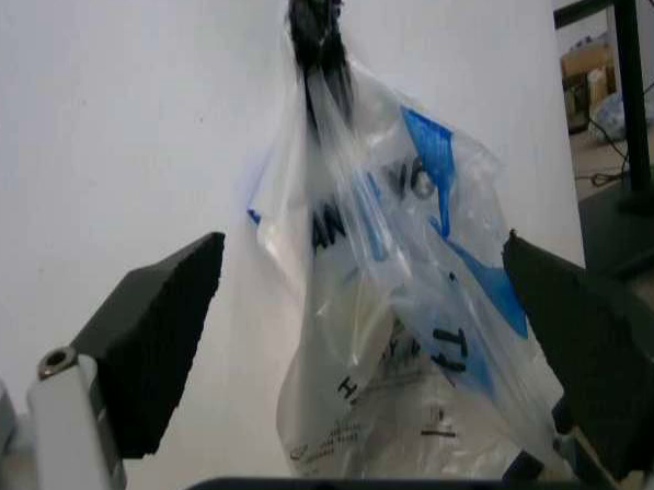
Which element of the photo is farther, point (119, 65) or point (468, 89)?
point (468, 89)

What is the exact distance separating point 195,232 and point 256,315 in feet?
0.278

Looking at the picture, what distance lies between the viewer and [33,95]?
0.269m

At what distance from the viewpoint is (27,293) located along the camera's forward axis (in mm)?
270

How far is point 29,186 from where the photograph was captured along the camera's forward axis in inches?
10.59

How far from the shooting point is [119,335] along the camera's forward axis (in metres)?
0.077

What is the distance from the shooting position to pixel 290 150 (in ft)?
1.062

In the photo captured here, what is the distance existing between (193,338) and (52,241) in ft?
0.795

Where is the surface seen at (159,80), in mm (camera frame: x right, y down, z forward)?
(-146, -108, 312)

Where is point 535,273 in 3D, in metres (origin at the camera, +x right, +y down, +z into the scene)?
(0.063, 0.007, 0.106)

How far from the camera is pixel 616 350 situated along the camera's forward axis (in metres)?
0.079

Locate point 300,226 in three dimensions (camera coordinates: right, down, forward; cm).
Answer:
(-2.2, -1.1, 29.9)

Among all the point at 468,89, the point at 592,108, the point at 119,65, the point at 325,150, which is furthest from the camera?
the point at 592,108

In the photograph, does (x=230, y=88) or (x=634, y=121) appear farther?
(x=634, y=121)

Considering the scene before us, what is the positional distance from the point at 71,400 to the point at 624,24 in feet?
4.238

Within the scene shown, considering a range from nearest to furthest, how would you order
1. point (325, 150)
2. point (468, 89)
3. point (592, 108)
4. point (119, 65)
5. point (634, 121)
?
point (119, 65)
point (325, 150)
point (468, 89)
point (634, 121)
point (592, 108)

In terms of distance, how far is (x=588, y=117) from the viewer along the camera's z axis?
6.070ft

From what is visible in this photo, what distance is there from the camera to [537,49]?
1.935 ft

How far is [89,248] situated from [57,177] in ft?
0.152

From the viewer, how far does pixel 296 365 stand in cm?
34.7

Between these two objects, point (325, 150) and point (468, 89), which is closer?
point (325, 150)

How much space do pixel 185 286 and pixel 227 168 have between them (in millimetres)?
254

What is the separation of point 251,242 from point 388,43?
0.822ft
